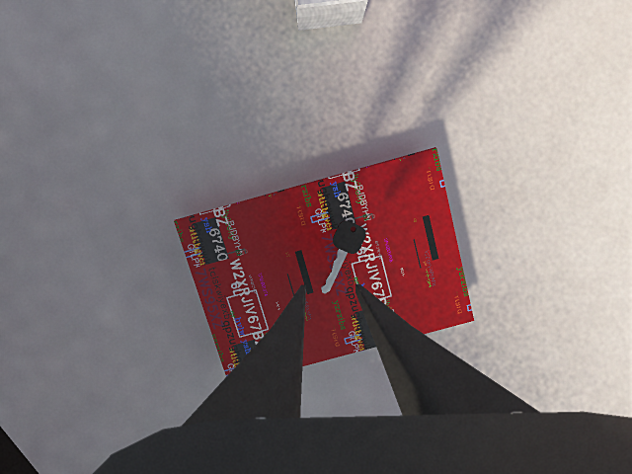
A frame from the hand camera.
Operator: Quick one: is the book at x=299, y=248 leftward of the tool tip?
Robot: yes
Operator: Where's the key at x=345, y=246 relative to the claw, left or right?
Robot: right
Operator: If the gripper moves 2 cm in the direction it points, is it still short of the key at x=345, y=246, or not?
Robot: yes
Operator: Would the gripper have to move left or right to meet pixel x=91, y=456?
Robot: left
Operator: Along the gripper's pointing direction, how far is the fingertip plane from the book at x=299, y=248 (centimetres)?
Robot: 4.8
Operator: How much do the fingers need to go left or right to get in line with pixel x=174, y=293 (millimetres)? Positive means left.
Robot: +120
